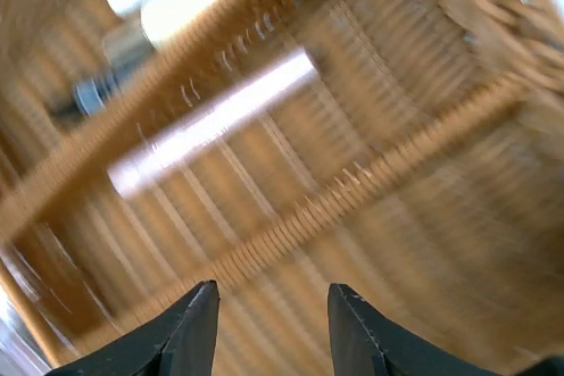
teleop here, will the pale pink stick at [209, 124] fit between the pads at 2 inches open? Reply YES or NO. YES
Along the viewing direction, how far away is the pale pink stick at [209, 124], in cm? In this image, the depth of the pale pink stick at [209, 124] is roughly 23.0 centimetres.
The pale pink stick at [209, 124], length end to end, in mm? Measured along its longest side, the pale pink stick at [209, 124] is about 125 millimetres.
